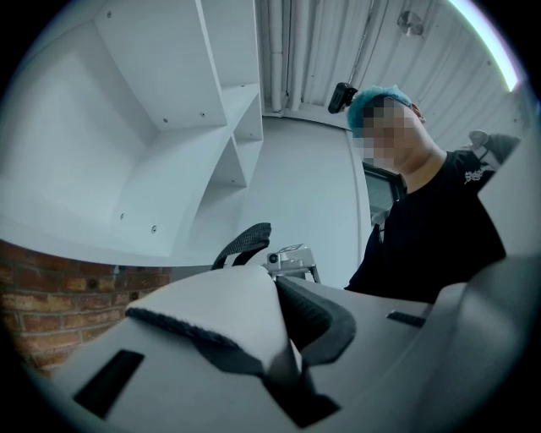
Prompt: I'd like the distance from the camera to the spot at pixel column 302, row 150. Measure in mm. No need to be exact.
Response: 1053

Prompt: What's the z-distance of the spot at pixel column 336, row 156 from the camera (mm)? No need to be exact.
Response: 1041

Prompt: Report the depth value at the spot at pixel column 375, row 211. Measure in mm. No need to be exact.
Response: 1086

Prompt: Determine whether the spot at pixel column 289, row 254 is positioned farther from the camera than the spot at pixel column 310, row 151. True or false?
Response: false

Prompt: Give the depth of the spot at pixel column 303, row 189 relative to the camera. Measure in mm. No need to be exact.
Response: 918

Prompt: In this picture, how far from the camera is the spot at pixel column 279, row 104 (mm)? No need to be exact.
Response: 909

